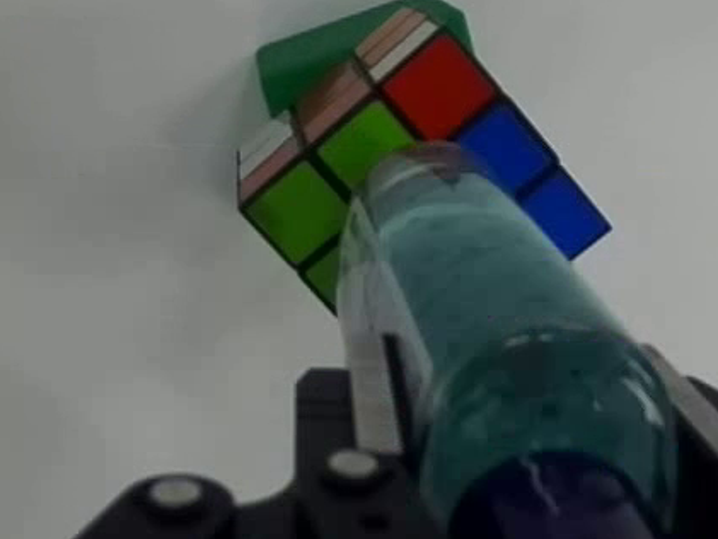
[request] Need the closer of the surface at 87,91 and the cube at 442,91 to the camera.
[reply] The cube at 442,91 is closest.
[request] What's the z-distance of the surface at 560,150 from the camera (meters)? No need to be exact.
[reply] Looks like 0.34 m.
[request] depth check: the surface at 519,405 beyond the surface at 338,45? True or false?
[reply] False
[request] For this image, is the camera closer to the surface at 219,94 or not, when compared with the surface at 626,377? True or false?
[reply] False
